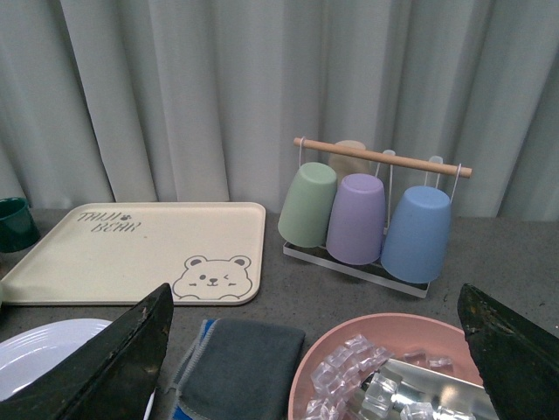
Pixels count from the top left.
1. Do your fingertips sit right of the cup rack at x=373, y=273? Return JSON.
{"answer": false}
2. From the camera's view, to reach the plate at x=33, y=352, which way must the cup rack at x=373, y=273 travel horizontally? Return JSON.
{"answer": "left"}
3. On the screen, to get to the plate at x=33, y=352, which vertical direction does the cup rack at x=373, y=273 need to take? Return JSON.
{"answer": "down"}
